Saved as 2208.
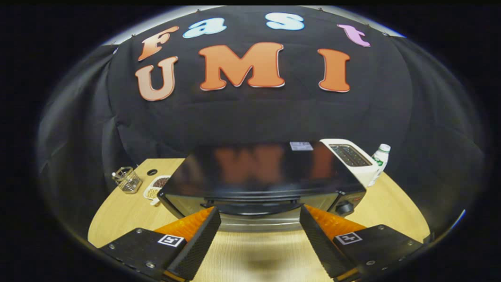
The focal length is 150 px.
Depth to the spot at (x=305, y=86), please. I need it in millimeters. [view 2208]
657 millimeters.
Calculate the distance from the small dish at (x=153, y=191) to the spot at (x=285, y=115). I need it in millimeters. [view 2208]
717 millimeters.
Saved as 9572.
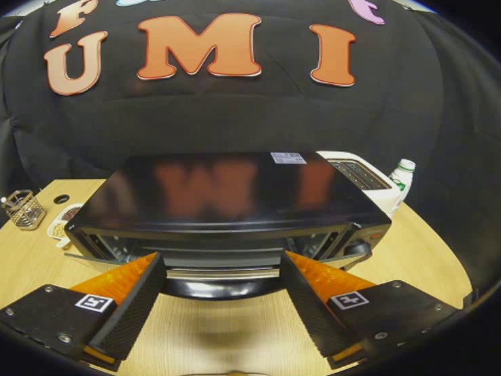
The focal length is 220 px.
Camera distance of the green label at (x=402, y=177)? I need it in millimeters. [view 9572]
420 millimeters.
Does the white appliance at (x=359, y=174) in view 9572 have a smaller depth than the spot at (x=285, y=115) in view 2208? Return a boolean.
True
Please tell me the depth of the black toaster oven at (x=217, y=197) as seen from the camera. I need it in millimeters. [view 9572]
258 millimeters.
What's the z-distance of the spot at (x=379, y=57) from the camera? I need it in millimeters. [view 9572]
574 millimeters.
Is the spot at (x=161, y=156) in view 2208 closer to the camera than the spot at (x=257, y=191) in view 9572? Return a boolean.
False
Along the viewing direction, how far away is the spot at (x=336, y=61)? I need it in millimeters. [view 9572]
595 millimeters.
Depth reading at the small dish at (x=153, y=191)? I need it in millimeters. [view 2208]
500 millimeters.
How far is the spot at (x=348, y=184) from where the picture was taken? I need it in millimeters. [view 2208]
217 millimeters.
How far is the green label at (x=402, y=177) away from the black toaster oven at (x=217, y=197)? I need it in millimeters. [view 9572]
421 millimeters.
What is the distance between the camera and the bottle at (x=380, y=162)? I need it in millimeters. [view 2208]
360 millimeters.
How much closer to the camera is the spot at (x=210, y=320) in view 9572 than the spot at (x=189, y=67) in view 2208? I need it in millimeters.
373 millimeters.
